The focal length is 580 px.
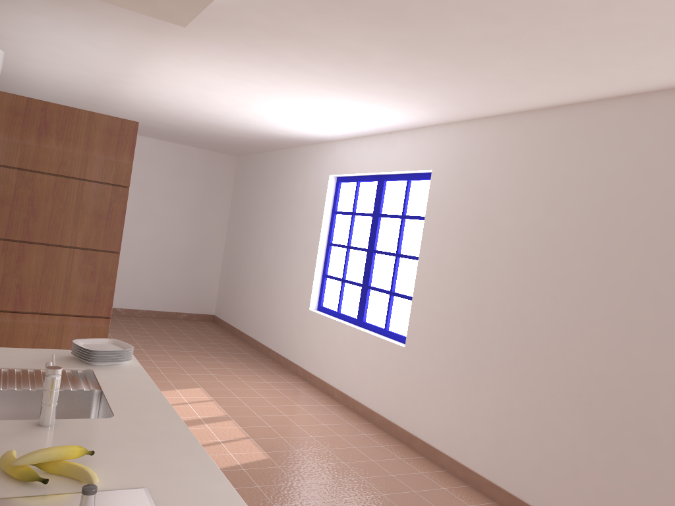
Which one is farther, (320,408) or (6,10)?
(320,408)

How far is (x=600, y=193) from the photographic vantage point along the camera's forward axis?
130 inches

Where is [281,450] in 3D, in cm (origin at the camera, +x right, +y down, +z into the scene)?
(-38, 135, 397)

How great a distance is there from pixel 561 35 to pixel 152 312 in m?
7.04

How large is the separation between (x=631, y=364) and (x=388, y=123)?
2698 millimetres

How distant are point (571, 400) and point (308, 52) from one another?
8.09ft

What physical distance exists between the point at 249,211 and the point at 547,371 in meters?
5.33

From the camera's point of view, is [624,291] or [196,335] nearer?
[624,291]

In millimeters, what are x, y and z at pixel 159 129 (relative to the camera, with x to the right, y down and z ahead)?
(-2177, -1514, 7162)

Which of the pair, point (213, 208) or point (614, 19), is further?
point (213, 208)

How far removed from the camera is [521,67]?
119 inches

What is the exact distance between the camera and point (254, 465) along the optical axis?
3.66 meters

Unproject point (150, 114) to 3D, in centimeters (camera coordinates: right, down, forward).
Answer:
(-197, -146, 617)

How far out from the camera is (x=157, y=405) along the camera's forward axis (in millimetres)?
2064

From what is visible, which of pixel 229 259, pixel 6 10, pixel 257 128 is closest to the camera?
pixel 6 10

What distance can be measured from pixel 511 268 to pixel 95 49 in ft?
10.3

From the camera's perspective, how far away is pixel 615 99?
10.8 feet

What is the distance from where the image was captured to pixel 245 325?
7.65 m

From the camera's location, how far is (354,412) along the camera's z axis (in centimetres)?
515

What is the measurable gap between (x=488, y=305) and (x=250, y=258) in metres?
4.42

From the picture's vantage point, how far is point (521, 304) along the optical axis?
3693mm

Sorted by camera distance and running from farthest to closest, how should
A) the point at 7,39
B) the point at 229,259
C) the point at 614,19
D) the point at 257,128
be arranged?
the point at 229,259 → the point at 257,128 → the point at 7,39 → the point at 614,19

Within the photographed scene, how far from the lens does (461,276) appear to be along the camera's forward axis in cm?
420
